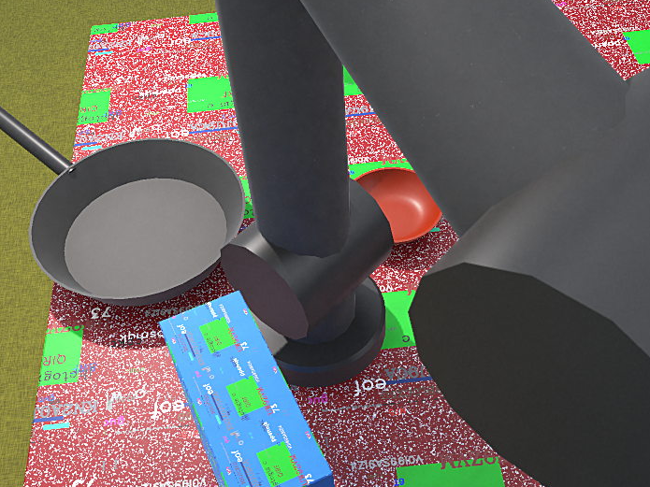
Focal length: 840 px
sensor-to-pan located at column 129, row 214 distance: 981 mm.
sensor-to-spot at pixel column 587, row 183 distance: 259 mm.
sensor-to-spot at pixel column 197, row 406 distance: 559 mm.
sensor-to-box located at column 250, row 422 distance: 550 mm.
sensor-to-spot at pixel column 66, row 25 distance: 2617 mm.
sensor-to-spot at pixel column 610, row 72 distance: 303 mm.
the spot at pixel column 330, row 271 z-depth: 721 mm.
the spot at pixel column 2, row 133 depth value: 2303 mm.
